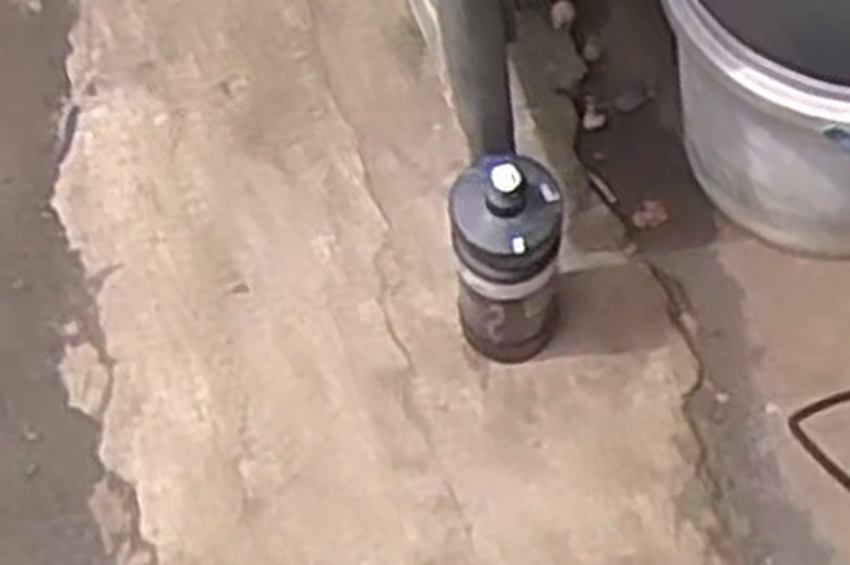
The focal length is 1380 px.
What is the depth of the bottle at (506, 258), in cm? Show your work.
Opposite edges: (506, 154), (506, 363)
Physical size ~ 16.3 cm
Size in pixels = 363 - 154 = 209 px
Depth = focal length * physical size / size in pixels = 1380 * 16.3 / 209 = 107.6 cm
